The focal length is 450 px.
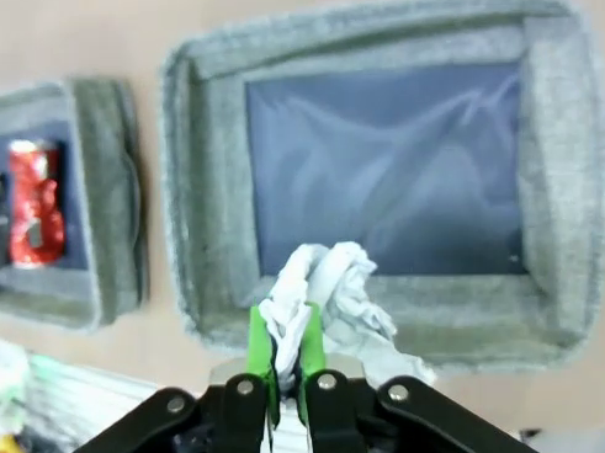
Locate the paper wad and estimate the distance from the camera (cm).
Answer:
(337, 286), 14.3 cm

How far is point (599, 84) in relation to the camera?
208 mm

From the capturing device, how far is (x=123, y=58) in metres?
0.37

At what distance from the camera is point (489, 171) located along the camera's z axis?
0.31 metres

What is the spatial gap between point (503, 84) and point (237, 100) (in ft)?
0.66

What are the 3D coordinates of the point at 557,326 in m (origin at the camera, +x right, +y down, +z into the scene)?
(0.168, 0.066, 0.259)

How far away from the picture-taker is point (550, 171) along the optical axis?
243 mm

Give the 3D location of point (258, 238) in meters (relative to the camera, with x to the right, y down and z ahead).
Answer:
(-0.036, 0.010, 0.364)

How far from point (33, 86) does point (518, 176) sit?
38.6cm

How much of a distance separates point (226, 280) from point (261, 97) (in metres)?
0.15

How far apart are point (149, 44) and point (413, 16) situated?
23.9cm

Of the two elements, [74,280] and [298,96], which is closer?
[298,96]

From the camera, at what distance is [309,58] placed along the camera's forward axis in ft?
1.02

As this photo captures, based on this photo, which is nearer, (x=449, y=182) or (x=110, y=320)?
(x=449, y=182)

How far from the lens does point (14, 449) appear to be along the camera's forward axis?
2.493 ft

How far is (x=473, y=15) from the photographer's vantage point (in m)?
0.24

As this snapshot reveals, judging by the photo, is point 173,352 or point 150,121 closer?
point 150,121

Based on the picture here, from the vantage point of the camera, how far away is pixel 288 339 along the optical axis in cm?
12.6
